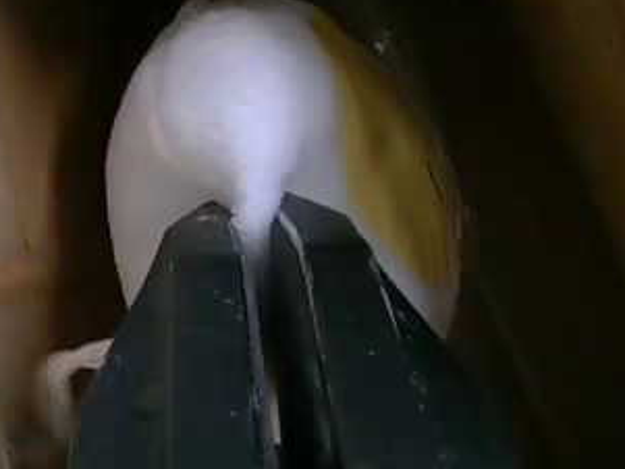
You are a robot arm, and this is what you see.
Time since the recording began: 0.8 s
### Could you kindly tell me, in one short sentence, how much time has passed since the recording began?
0.8 seconds have passed since the recording began.

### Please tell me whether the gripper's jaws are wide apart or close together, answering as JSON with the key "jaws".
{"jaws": "close together"}

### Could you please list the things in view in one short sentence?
A rounded white and yellow object, a pair of dark gripper jaws and a pale, curved cord-like item are in view.

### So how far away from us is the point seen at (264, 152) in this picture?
About 9.3 centimeters.

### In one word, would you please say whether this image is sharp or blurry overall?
Blurry

